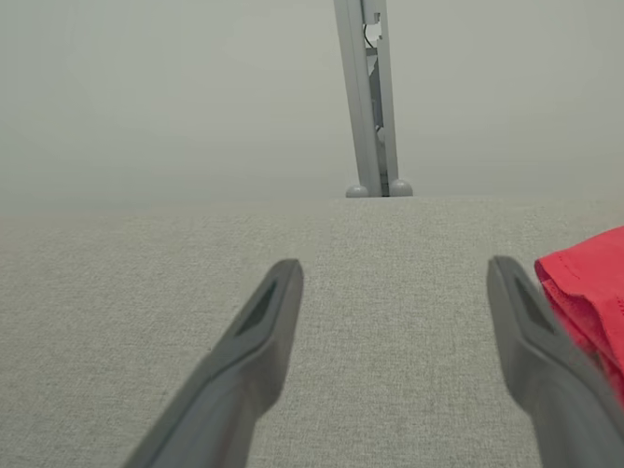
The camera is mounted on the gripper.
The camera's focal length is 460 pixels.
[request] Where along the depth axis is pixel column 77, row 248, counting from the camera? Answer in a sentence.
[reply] The camera sees pixel column 77, row 248 at a depth of 467 mm.
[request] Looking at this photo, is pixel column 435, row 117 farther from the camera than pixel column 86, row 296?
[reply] Yes
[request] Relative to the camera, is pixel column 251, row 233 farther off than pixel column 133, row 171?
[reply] No
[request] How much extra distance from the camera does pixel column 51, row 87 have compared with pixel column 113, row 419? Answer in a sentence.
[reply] From the viewpoint, pixel column 51, row 87 is farther than pixel column 113, row 419 by approximately 544 mm.
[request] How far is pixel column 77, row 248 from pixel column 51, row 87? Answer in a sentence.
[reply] The direct distance between pixel column 77, row 248 and pixel column 51, row 87 works out to 480 mm.
